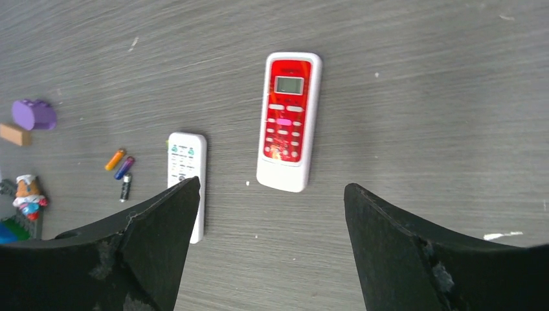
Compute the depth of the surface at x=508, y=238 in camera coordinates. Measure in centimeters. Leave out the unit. 22
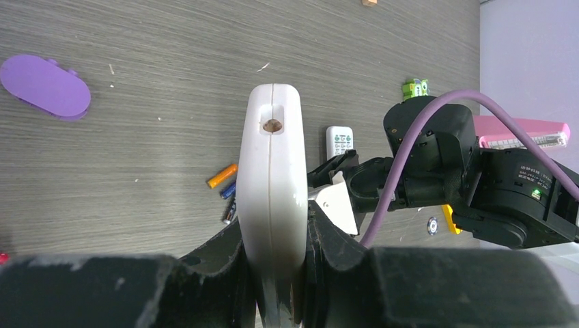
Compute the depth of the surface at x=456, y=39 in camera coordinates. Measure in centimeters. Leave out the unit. 73
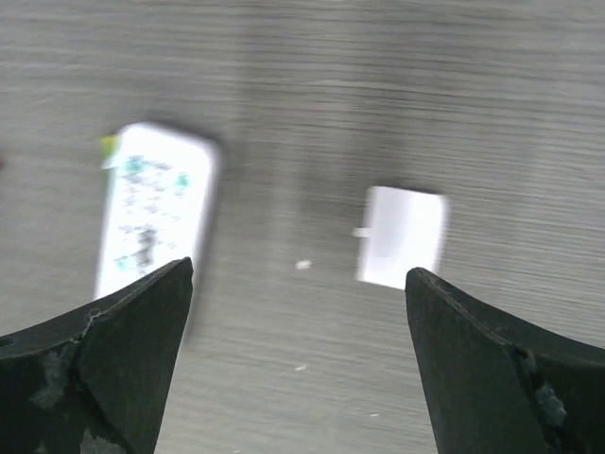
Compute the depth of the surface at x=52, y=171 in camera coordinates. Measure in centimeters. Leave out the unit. 23
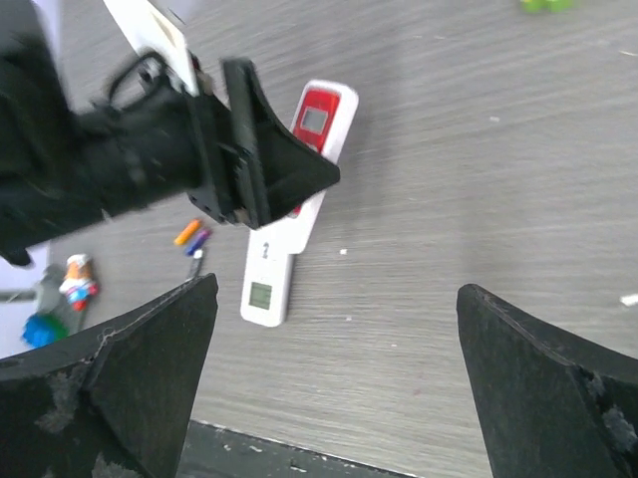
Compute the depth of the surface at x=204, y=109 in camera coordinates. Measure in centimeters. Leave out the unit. 23
